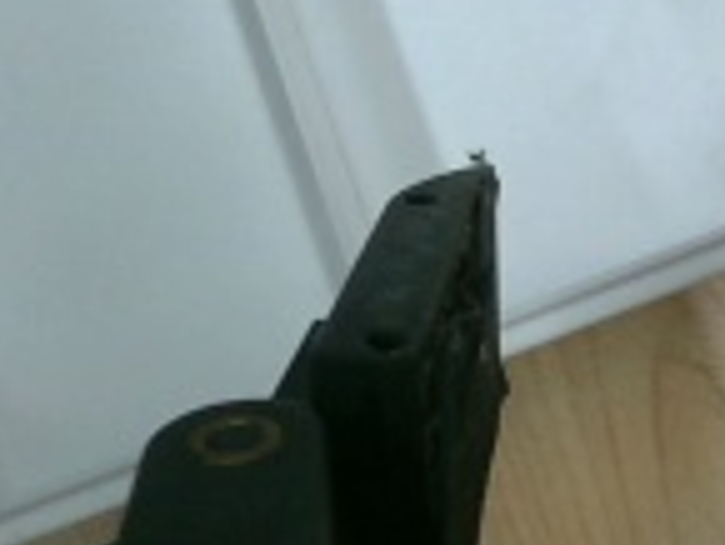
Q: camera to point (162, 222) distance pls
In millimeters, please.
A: 172 millimeters
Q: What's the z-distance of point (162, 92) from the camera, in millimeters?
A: 174 millimeters
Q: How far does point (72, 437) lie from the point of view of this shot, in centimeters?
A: 17.0 centimeters
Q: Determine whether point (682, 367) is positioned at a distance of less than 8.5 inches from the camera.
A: yes
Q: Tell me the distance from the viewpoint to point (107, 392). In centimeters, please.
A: 17.0 centimeters
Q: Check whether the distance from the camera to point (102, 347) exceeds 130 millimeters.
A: yes
